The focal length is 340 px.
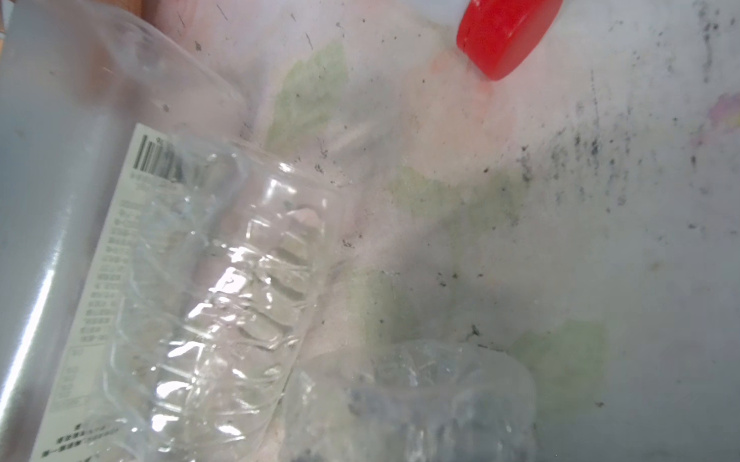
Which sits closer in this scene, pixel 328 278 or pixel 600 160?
pixel 600 160

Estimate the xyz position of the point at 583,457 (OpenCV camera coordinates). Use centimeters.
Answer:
(7.1, 7.0, 9.8)

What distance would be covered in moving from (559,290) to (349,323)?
0.259ft

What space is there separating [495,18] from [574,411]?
118 mm

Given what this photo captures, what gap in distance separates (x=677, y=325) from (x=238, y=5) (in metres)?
0.212

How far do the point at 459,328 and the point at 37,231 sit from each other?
137 mm

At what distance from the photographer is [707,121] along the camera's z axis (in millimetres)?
101

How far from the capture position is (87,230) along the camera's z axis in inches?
4.61

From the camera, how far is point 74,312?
11.8 cm

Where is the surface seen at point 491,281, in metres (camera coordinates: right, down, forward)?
(0.044, 0.017, 0.117)

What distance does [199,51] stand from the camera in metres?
0.181

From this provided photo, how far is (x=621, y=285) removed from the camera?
0.335ft

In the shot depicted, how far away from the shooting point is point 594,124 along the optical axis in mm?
112

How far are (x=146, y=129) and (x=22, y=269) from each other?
5.4cm

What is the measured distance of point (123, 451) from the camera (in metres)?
0.120

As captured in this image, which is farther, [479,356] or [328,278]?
[328,278]

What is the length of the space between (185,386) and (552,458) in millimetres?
125

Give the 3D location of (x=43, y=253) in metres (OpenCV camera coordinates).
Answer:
(-0.098, 0.007, 0.115)

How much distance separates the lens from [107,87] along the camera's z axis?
12.0 centimetres

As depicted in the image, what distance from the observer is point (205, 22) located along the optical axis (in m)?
0.182

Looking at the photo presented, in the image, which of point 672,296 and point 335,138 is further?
point 335,138
